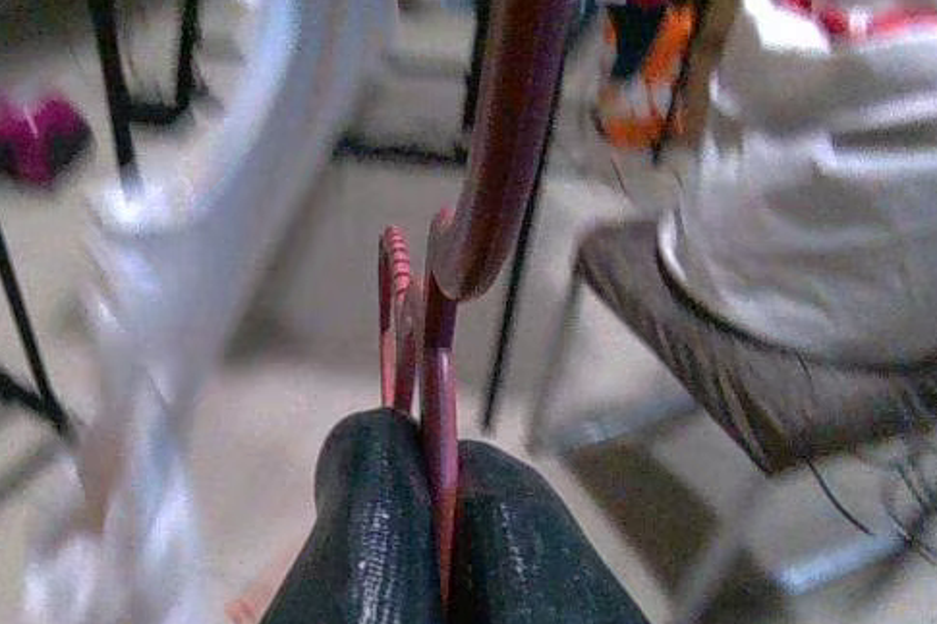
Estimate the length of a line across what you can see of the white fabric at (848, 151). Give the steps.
Real size ≈ 29.8 cm
Opposite edges: (796, 347), (879, 37)
Size in pixels = √((879 - 796)² + (347 - 37)²) = 321 px
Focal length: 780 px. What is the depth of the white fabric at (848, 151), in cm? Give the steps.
Distance = focal length × real size / size in pixels = 780 × 29.8 / 321 = 72.4 cm
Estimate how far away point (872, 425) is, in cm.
78.6
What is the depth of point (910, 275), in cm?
73.2
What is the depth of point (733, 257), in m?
0.81
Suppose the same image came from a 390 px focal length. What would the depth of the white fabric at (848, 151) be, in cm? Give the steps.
Distance = focal length × real size / size in pixels = 390 × 29.8 / 321 = 36.2 cm
